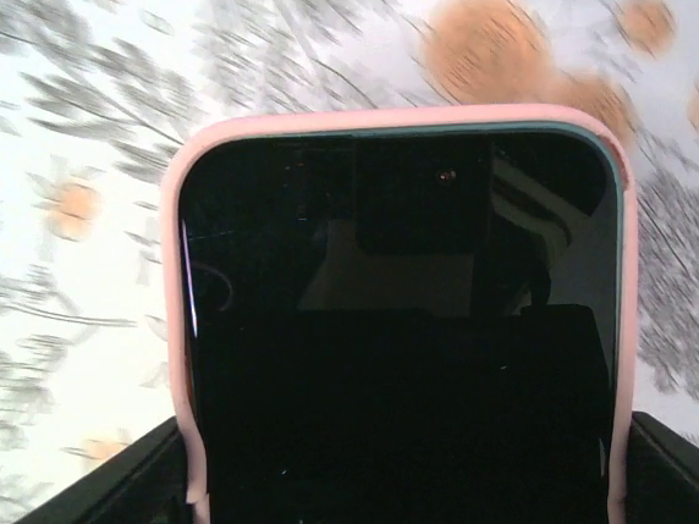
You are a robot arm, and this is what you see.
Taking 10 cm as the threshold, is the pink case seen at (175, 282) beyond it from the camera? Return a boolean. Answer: false
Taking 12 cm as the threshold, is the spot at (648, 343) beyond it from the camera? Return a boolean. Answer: true
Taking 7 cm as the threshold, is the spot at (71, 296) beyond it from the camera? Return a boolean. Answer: true
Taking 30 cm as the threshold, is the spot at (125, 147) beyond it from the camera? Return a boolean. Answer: false
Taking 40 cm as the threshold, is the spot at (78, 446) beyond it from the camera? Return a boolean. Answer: false
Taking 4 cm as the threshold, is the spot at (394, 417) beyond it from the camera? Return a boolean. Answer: true
